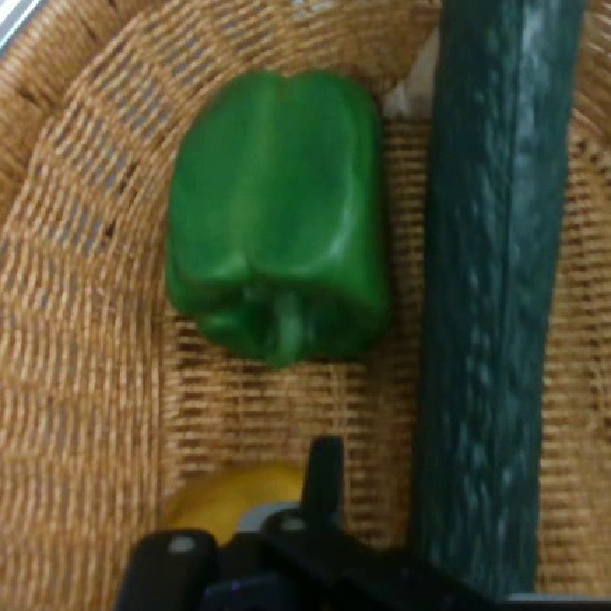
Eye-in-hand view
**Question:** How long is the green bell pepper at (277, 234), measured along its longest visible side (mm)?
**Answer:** around 90 mm

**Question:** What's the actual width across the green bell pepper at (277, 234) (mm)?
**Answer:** around 61 mm

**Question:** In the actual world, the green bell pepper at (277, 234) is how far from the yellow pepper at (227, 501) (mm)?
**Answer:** around 74 mm

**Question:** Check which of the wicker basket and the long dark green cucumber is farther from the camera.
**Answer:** the wicker basket

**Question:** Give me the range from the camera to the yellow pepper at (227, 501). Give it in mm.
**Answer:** around 229 mm

